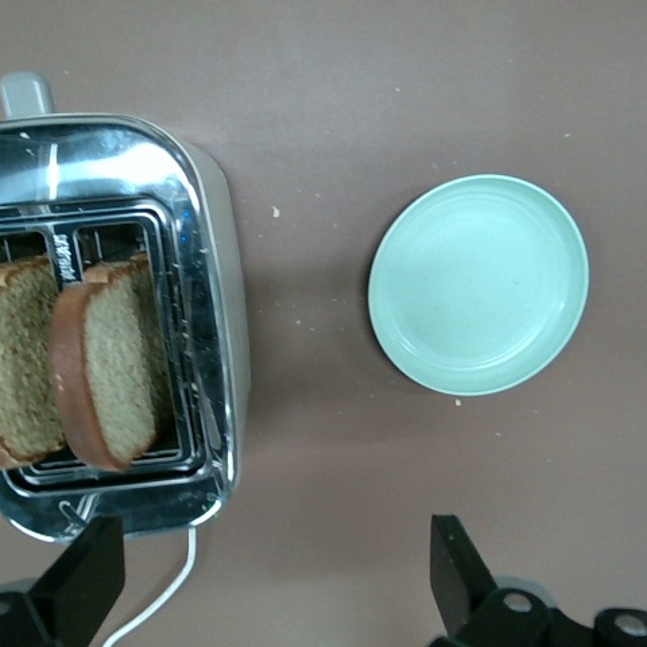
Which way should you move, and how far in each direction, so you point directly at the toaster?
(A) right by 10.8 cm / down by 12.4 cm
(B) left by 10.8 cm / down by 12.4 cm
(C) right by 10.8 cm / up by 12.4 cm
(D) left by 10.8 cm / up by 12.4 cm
(D)
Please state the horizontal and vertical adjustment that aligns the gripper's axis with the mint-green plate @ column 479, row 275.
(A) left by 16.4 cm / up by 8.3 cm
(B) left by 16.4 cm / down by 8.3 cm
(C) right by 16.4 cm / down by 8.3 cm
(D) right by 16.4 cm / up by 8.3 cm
(D)
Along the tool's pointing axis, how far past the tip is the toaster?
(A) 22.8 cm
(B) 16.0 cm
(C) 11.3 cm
(C)
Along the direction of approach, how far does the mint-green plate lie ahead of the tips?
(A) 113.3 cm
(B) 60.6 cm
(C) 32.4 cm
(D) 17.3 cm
(C)
